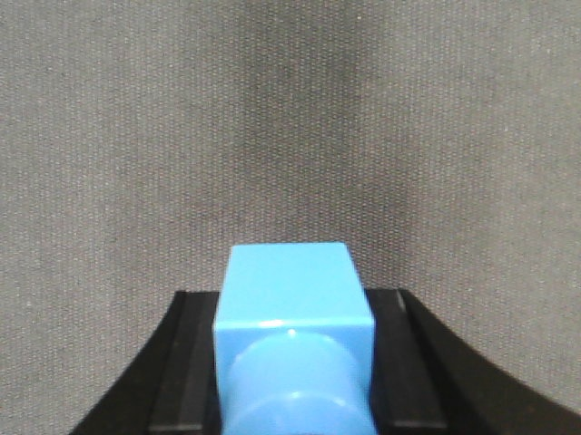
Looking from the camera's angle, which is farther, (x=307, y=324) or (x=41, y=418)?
(x=41, y=418)

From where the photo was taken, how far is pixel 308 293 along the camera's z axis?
8.9 cm

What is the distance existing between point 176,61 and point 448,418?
0.17 metres

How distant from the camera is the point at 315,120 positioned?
0.640ft

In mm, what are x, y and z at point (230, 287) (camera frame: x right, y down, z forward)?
(-12, 17, 91)

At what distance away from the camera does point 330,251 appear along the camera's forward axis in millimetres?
107

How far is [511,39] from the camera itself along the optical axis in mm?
191

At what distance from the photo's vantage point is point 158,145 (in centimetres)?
19.8

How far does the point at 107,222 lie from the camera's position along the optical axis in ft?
0.66

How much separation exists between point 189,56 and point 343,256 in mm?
130

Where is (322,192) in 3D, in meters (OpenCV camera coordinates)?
(0.014, -0.004, 0.198)

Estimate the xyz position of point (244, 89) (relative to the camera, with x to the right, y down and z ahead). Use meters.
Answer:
(-0.020, -0.049, 0.195)

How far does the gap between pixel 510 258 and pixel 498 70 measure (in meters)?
0.08

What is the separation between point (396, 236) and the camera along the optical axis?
7.83 inches

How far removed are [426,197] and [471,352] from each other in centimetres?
12.1

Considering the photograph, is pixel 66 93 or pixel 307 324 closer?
pixel 307 324

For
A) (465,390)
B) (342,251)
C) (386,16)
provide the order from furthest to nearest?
(386,16) → (342,251) → (465,390)

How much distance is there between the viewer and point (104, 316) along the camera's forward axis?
20.5cm

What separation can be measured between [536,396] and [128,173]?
17.4 centimetres

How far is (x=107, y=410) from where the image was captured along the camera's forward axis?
0.07 m

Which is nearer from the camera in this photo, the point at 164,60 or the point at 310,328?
the point at 310,328

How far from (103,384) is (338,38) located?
0.19 m

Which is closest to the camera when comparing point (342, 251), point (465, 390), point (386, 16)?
point (465, 390)
